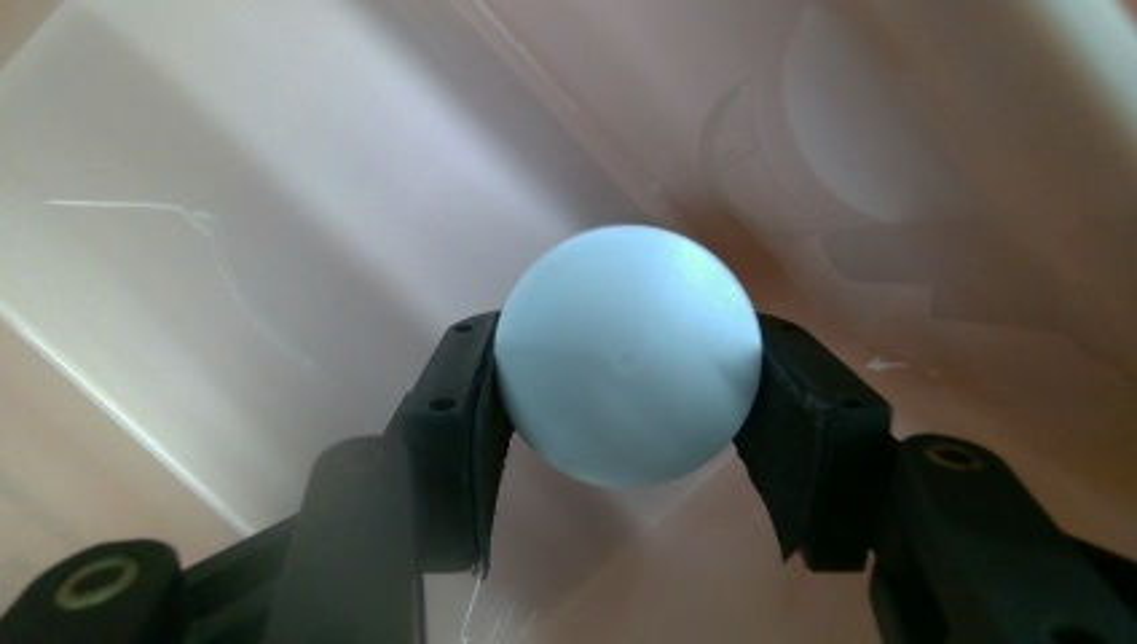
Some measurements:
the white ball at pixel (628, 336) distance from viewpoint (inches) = 3
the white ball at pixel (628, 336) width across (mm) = 39
